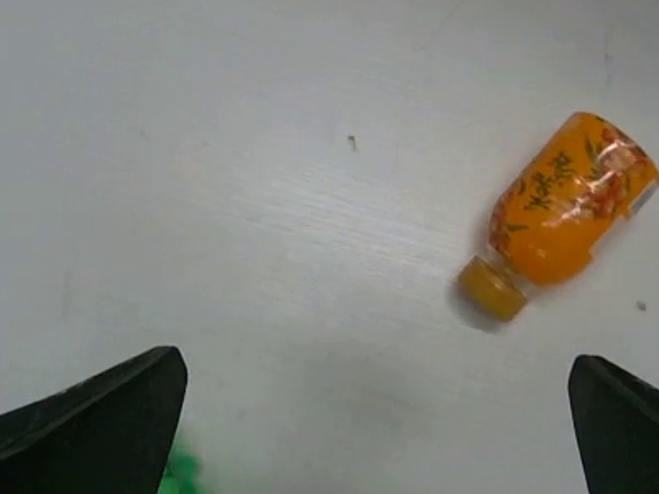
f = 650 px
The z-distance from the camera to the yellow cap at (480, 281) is 36.7 cm.
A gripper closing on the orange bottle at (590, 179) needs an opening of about 5.9 cm.
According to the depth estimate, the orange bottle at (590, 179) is 33.9 cm from the camera.
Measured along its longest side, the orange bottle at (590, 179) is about 12.0 cm.
